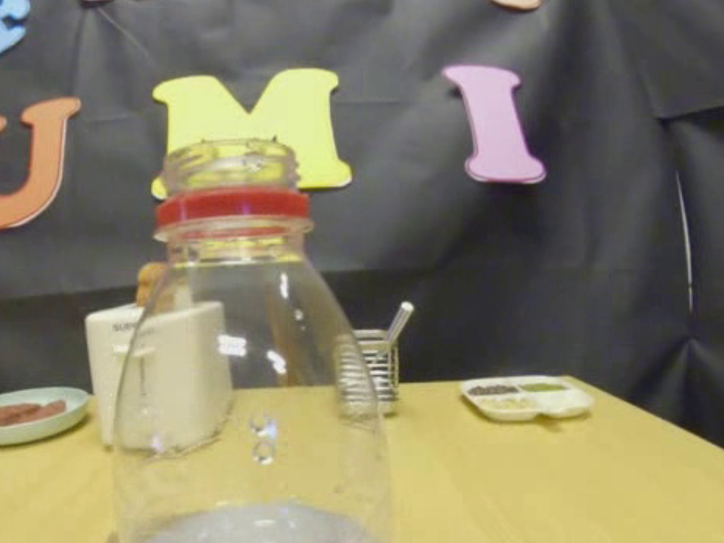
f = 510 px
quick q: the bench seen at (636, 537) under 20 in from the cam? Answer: Yes
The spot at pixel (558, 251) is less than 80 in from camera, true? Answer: Yes
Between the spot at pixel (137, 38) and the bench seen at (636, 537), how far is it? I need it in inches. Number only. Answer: 47.5
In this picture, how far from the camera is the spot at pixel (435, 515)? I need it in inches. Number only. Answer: 12.9
